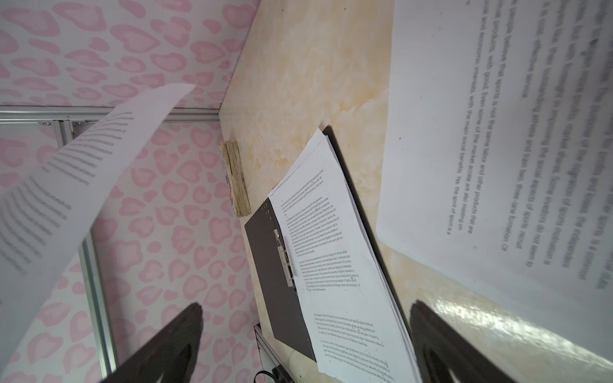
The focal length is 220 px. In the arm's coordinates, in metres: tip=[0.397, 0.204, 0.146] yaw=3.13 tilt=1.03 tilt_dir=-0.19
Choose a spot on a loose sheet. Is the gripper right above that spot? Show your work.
Loose sheet: at (480, 132)
Going straight down, the gripper lands at: (453, 233)
Offset right in the picture ≈ 0.003 m
Offset up in the picture ≈ 0.068 m
Picture right, in the arm's axes = (cos(yaw), sin(yaw)) = (cos(3.13), sin(3.13)) = (-1.000, 0.012)
Picture up, in the arm's axes = (-sin(yaw), cos(yaw)) = (-0.012, -1.000)
Move = offset right × picture right + offset up × picture up = 0.003 × (-1.000, 0.012) + 0.068 × (-0.012, -1.000) = (-0.004, -0.068) m
New position = tip + move = (0.397, 0.204) + (-0.004, -0.068) = (0.393, 0.136) m
Length of the move = √((-0.004)² + (-0.068)²) = 0.068 m
Lined up (within 0.02 m)? 0.068 ≥ 0.02, so no
